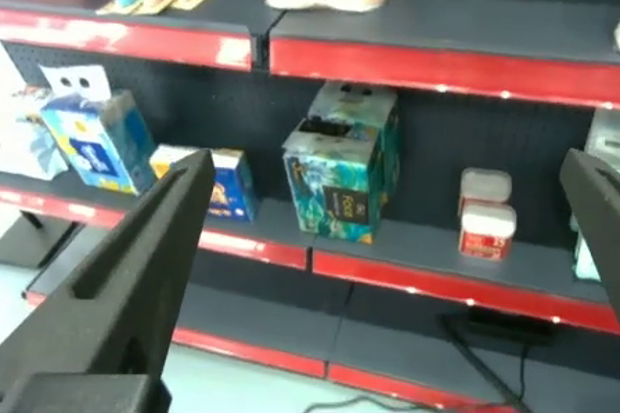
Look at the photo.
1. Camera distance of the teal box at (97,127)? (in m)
0.761 metres
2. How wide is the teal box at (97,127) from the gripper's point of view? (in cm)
15.3 centimetres
